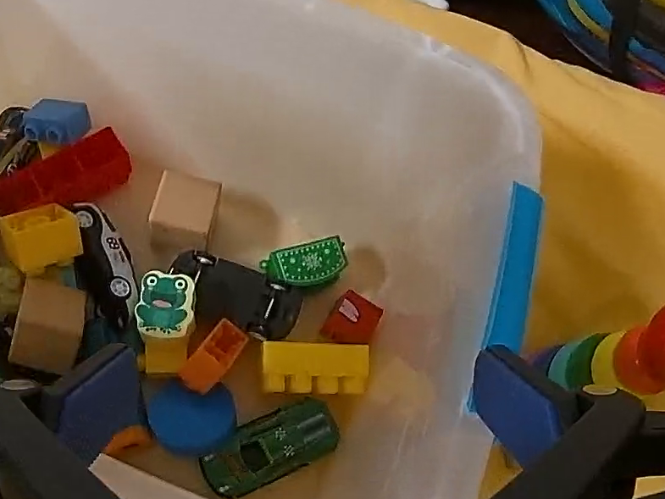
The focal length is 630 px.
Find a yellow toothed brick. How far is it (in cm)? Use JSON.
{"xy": [315, 365], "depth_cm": 26.4}
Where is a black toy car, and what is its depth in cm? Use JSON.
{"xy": [244, 294], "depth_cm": 27.8}
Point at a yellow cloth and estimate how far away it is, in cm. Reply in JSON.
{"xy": [654, 180], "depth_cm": 30.8}
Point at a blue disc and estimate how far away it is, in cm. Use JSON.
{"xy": [191, 418], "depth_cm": 24.5}
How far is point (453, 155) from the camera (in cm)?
23.4
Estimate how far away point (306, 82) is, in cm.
24.1
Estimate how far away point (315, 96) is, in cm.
24.5
